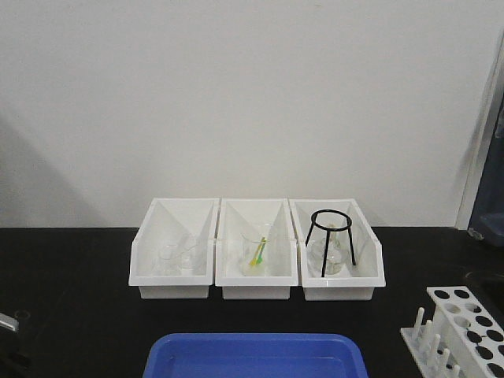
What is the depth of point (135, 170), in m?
0.936
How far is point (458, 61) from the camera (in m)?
0.839
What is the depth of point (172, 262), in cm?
84.4
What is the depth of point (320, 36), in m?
0.817
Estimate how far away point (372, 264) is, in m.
0.755
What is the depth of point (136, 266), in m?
0.732
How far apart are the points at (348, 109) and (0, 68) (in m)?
0.763
